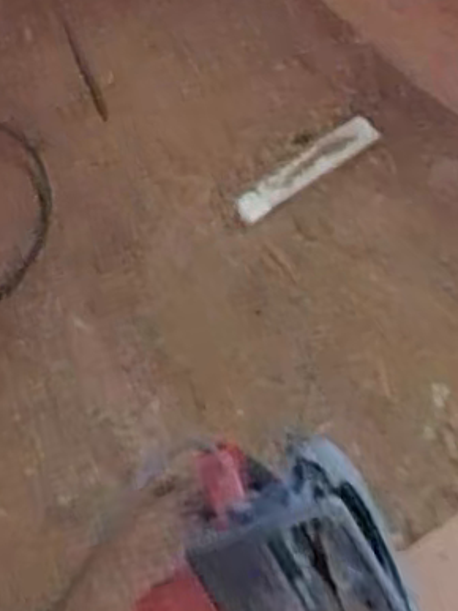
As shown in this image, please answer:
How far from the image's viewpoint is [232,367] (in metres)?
0.98

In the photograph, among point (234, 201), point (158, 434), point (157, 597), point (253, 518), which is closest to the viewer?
point (253, 518)

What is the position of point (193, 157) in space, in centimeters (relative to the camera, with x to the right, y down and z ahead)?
(-4.0, -16.9, 105.1)

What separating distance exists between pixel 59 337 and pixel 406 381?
14.14 inches

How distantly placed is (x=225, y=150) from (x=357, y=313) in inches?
9.13

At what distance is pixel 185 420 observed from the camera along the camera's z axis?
95.1cm

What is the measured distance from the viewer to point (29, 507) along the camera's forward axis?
2.949 feet

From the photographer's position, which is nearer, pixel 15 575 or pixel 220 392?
pixel 15 575

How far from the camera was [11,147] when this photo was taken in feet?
3.33

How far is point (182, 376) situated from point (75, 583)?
22.1 centimetres

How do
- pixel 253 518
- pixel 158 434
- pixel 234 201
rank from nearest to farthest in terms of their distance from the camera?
pixel 253 518
pixel 158 434
pixel 234 201

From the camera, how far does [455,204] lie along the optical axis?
1056 millimetres

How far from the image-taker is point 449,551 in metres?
0.90

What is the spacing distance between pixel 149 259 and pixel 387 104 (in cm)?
33.0

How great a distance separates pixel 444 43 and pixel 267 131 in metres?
0.23

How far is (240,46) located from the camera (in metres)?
1.08

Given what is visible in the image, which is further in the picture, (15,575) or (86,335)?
(86,335)

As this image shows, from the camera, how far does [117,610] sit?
89.0 cm

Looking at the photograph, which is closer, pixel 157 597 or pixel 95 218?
pixel 157 597

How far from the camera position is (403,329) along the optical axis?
1.02 meters

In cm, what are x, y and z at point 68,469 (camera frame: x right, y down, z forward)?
(-15.6, 15.7, 91.9)

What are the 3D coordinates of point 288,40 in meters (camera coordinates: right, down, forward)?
(0.070, -0.310, 1.071)

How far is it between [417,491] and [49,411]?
0.36 meters
